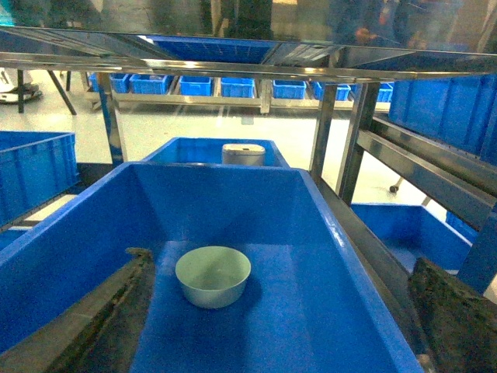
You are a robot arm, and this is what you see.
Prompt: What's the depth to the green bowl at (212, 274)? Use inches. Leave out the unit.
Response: 21.4

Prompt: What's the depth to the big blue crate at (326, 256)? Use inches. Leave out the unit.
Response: 15.1

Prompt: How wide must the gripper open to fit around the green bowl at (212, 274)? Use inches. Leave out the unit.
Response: 4.4

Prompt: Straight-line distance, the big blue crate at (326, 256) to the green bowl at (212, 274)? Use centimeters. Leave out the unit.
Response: 23.7

